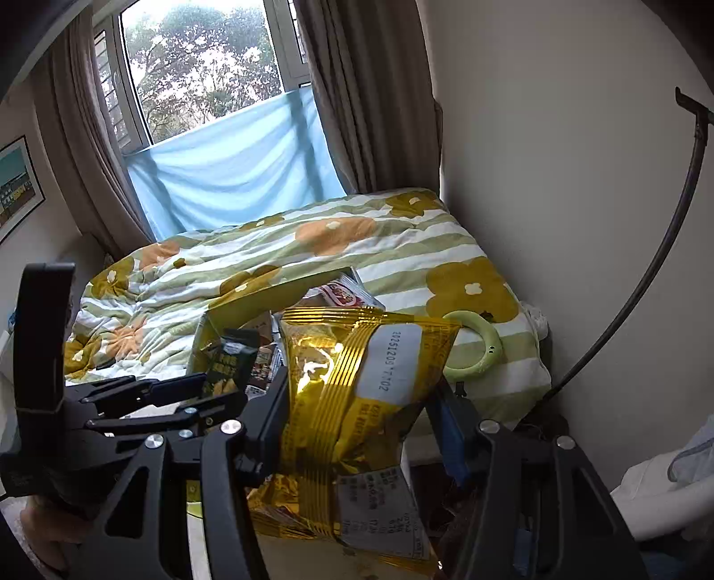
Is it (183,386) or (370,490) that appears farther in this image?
(183,386)

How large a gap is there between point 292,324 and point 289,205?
155.2 centimetres

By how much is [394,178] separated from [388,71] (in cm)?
60.2

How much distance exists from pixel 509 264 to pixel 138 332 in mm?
1503

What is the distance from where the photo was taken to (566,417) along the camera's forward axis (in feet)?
2.005

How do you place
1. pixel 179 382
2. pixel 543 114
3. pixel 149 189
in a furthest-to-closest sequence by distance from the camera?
pixel 149 189, pixel 543 114, pixel 179 382

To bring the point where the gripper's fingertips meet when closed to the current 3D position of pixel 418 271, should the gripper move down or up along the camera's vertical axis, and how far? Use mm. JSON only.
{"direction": "up", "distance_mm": 138}

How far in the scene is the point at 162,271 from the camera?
1.038 metres

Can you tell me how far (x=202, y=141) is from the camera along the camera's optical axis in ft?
3.719

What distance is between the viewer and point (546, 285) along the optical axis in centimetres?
69.8

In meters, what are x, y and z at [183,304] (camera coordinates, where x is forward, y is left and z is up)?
(0.931, 0.691, 0.001)

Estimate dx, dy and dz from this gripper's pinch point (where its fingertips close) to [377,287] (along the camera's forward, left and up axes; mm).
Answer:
(684, -58, 85)

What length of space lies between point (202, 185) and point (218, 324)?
1.361 metres

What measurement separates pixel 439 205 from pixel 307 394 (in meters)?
1.136

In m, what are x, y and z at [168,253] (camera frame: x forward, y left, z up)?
(1.152, 0.977, 0.263)

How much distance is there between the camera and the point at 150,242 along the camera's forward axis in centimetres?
129.5

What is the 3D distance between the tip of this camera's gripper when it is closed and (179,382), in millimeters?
120

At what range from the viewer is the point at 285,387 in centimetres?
9.6

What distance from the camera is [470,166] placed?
3.214ft

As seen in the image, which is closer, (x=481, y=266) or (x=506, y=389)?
(x=506, y=389)

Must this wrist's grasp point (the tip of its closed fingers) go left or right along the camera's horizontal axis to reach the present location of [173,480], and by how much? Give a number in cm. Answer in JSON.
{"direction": "left", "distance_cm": 5.7}

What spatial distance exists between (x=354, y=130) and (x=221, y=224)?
96.2 cm

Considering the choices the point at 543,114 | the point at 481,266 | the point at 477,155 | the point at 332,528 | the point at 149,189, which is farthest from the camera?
the point at 149,189

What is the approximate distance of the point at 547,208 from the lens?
609 millimetres

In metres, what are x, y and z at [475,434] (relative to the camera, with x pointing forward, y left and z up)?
(0.072, -0.036, -0.040)

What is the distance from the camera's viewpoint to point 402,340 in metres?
0.100

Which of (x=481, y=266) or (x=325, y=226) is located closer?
(x=481, y=266)
